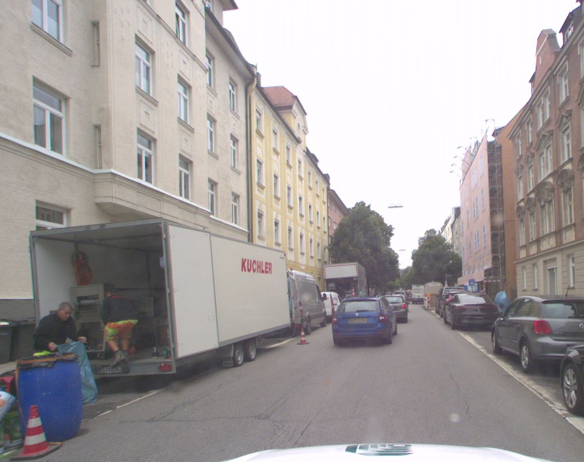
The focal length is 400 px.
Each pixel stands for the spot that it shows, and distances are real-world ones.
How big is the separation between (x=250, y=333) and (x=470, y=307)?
30.2 ft

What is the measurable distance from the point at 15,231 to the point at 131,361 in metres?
7.74

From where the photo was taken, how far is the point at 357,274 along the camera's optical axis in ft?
94.6

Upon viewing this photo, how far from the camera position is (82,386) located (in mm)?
5170

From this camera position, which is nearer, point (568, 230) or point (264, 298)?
point (264, 298)

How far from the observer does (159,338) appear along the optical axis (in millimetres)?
9805

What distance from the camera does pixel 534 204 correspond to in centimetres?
2522

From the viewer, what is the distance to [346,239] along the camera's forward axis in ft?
155

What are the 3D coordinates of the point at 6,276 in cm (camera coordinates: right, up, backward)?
(-740, -131, -1245)

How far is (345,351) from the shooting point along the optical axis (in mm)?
10149

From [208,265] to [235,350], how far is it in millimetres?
2157

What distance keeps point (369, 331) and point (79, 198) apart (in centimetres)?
1063

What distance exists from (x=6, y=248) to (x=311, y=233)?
3442 centimetres

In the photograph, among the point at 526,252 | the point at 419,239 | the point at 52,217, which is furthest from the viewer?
the point at 419,239

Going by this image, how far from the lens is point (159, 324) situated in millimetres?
9891

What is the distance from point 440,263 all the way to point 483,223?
22.3 m

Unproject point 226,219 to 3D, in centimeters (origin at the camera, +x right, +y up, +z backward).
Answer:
(-360, 51, -2540)

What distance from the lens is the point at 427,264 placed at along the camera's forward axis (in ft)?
190

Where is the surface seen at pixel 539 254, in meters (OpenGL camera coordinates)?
(16.15, -1.34, -23.90)

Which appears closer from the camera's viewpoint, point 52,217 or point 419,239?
point 52,217

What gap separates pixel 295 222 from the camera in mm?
39185

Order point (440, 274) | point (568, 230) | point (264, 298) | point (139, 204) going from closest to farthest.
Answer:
point (264, 298), point (139, 204), point (568, 230), point (440, 274)

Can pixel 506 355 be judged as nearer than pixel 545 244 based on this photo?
Yes
